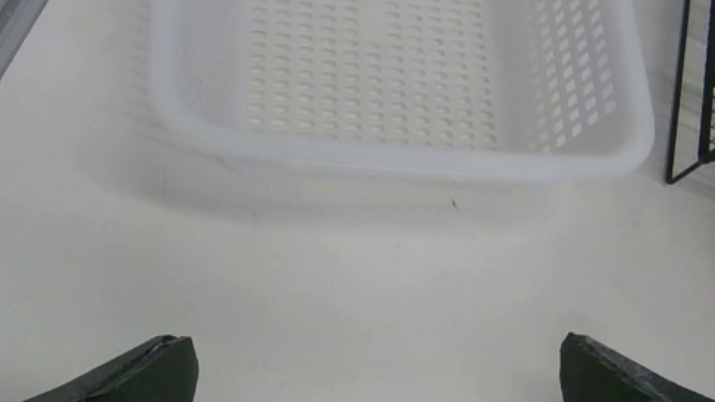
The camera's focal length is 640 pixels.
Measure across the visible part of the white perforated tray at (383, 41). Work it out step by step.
Actual span ≈ 26.2 cm
Edges: (153, 46), (637, 46)
Apparent span = 637 - 153 = 484 px
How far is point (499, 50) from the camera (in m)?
0.47
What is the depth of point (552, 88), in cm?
41.3
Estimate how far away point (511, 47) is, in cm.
46.1
